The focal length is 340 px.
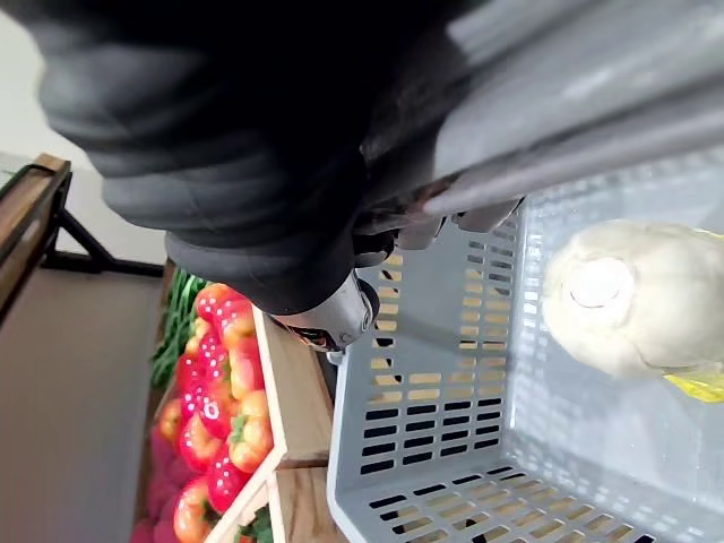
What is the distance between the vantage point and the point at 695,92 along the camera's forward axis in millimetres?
40

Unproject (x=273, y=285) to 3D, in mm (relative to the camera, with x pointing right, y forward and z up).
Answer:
(-18, 76, 0)

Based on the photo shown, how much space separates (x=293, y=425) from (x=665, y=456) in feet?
1.01

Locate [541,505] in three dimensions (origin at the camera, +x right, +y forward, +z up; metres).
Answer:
(0.140, 0.251, -0.164)

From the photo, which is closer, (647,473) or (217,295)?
(647,473)

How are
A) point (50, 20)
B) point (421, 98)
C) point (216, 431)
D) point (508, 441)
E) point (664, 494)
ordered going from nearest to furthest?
point (50, 20) → point (421, 98) → point (664, 494) → point (508, 441) → point (216, 431)

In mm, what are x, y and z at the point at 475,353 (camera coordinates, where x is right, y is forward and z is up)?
(114, 317, -64)

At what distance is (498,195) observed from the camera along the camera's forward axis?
66 millimetres

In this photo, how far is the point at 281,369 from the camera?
0.42 m

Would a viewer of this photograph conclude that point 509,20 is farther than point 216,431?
No

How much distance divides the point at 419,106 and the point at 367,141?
0.040 ft

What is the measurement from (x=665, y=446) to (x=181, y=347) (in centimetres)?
75.3

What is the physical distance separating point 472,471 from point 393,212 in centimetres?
29.7

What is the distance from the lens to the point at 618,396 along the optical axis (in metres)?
0.25

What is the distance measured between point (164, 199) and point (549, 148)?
64 mm

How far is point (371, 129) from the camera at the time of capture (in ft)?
0.23

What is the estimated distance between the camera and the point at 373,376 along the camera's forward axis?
0.26 metres

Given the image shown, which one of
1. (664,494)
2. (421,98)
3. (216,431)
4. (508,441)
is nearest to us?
(421,98)

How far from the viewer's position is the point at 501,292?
33.1 centimetres

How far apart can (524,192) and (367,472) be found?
256 mm

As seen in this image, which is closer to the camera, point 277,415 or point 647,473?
point 647,473

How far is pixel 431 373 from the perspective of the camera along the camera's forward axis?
0.29m

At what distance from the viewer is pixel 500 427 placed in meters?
0.32
